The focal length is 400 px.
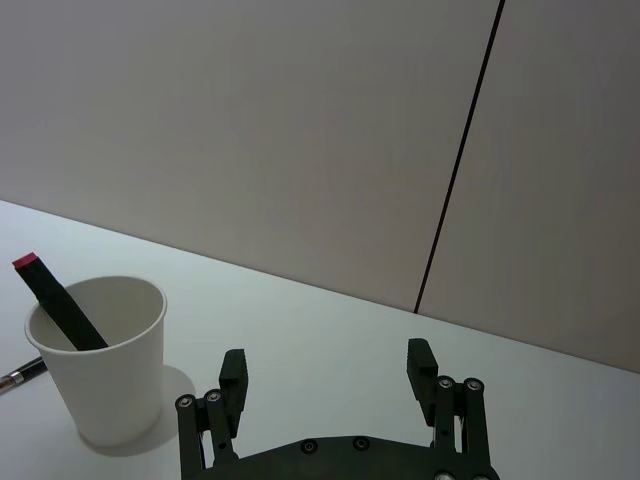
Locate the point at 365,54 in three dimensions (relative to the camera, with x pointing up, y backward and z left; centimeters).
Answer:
(18.2, -38.3, -4.7)

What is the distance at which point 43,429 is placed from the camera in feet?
1.040

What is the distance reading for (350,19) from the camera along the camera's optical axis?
0.374m

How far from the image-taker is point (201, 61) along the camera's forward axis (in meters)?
0.438

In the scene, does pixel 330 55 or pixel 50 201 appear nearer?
pixel 330 55

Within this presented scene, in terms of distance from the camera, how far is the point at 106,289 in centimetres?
30.9

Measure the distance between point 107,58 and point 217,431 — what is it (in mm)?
489

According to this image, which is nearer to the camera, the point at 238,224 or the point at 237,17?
the point at 237,17

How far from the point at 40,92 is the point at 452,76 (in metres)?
0.521

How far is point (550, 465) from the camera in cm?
33.8

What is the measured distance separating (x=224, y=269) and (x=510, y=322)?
368 millimetres

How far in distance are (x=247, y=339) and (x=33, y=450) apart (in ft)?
0.656

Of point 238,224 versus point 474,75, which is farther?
point 238,224

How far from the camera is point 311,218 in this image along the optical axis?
0.485 metres

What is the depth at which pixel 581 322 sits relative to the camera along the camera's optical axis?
0.433m

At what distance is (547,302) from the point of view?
0.435 meters

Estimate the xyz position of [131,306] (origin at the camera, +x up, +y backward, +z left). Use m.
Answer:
(-0.054, -0.318, 0.151)
